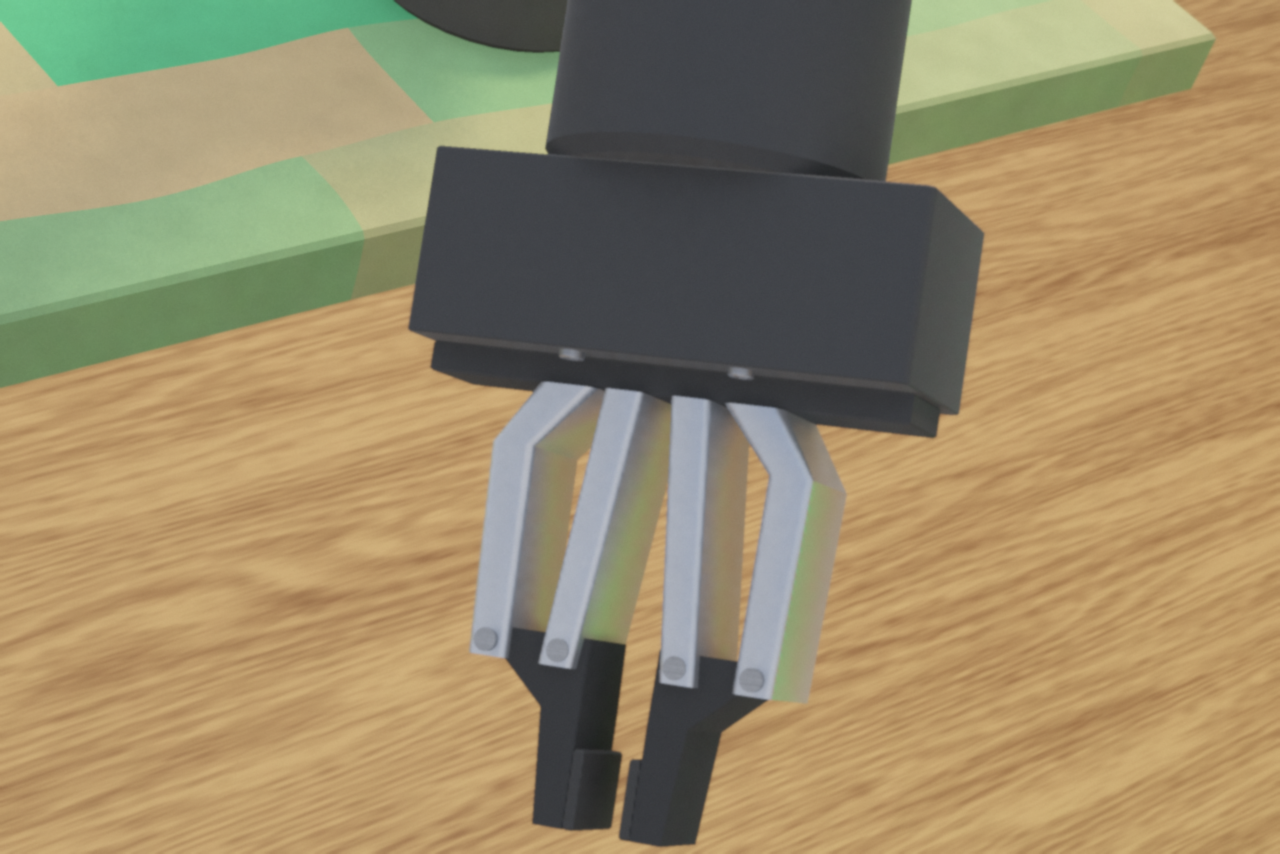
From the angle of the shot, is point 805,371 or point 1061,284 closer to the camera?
point 805,371

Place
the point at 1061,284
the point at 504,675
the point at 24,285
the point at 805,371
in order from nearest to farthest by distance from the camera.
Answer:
the point at 805,371, the point at 24,285, the point at 504,675, the point at 1061,284

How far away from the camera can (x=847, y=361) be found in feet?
1.518

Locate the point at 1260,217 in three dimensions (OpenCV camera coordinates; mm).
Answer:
(655, -221, 2715)

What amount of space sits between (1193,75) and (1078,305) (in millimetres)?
1427

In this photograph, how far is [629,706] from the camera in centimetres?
194.2

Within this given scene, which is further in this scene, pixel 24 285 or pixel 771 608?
pixel 24 285

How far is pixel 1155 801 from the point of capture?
2019 millimetres

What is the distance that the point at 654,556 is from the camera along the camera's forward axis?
2.072 meters

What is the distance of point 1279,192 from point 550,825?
241.0cm

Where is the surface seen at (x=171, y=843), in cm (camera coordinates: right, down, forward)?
(-31.6, 28.1, 173.3)

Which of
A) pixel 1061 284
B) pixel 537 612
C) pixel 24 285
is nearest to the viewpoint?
pixel 537 612

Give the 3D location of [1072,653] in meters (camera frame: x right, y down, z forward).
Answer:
(0.357, 0.187, 2.122)

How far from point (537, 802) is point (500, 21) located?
0.477 m

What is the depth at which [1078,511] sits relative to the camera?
2.263 meters

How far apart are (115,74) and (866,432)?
1470 millimetres

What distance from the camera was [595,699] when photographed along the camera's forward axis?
490 mm

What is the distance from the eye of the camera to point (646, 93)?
18.52 inches

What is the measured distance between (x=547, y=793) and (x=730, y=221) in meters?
0.112

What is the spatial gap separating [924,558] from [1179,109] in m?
0.894

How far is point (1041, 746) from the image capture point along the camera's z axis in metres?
2.030

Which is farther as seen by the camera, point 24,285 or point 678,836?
point 24,285

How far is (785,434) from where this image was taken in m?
0.475
